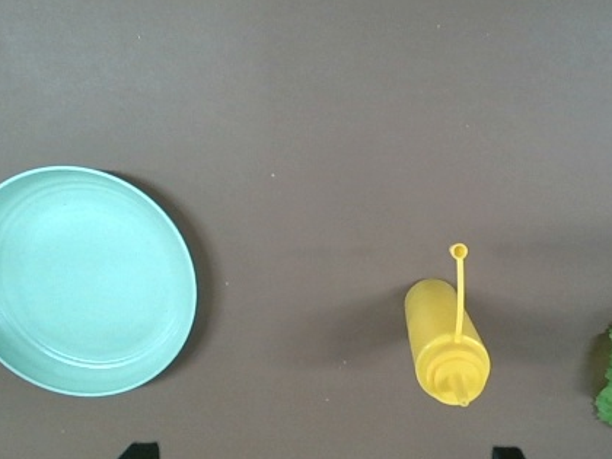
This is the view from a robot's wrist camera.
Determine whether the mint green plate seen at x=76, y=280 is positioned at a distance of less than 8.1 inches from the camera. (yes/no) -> no
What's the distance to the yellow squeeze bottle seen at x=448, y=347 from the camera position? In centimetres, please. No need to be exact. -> About 34 centimetres from the camera.
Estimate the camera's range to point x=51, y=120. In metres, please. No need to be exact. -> It's about 0.49 metres away.
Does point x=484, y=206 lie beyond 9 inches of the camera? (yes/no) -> yes
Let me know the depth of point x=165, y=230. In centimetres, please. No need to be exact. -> Roughly 48 centimetres.
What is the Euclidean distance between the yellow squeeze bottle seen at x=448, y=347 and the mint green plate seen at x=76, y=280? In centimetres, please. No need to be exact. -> Best guess: 33 centimetres.
